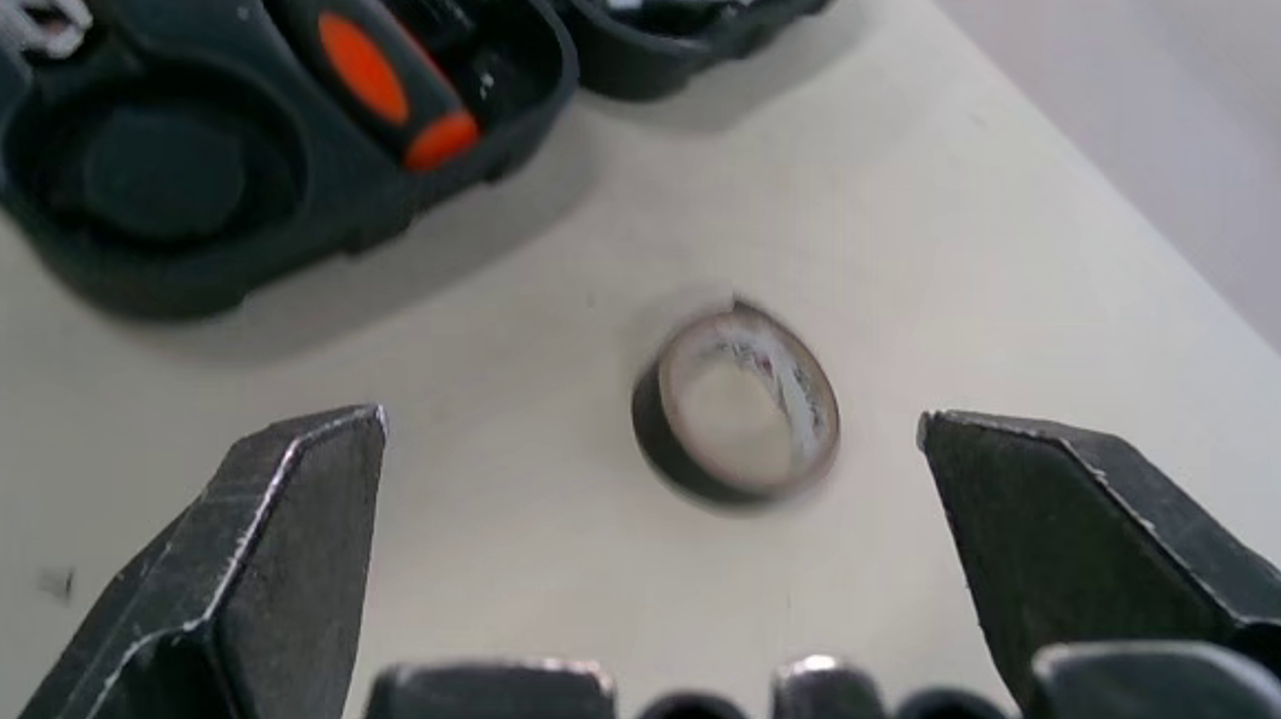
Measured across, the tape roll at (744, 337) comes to 5.1 centimeters.
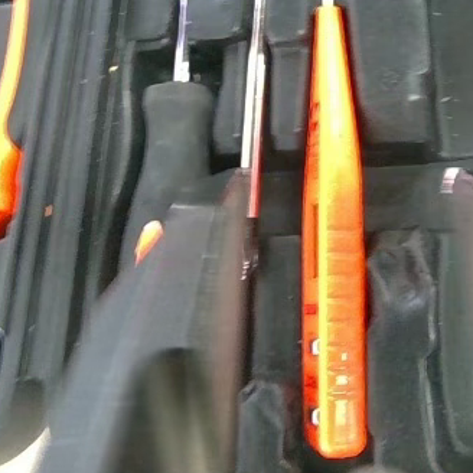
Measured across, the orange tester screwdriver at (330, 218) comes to 1.4 centimeters.
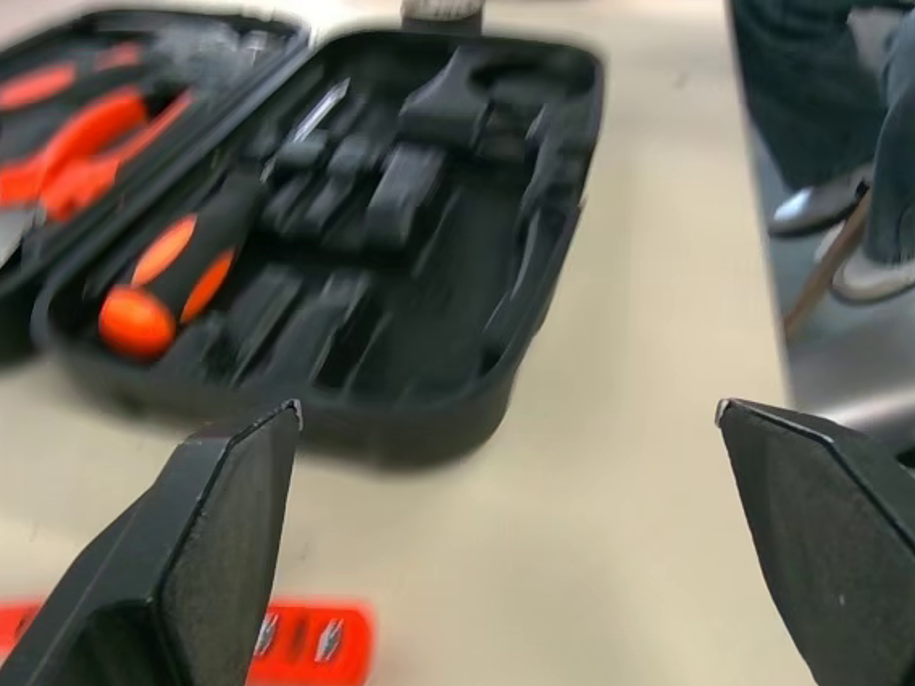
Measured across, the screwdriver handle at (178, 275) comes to 2.5 centimeters.
